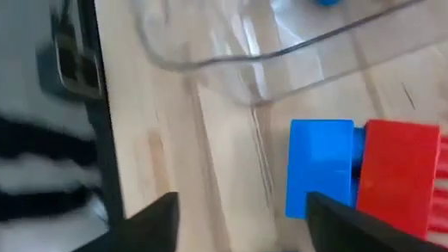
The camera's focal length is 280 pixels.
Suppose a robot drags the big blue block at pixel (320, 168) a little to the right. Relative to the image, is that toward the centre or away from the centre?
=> away from the centre
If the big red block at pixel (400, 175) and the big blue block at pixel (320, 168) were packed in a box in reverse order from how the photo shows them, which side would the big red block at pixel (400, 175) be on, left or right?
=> left
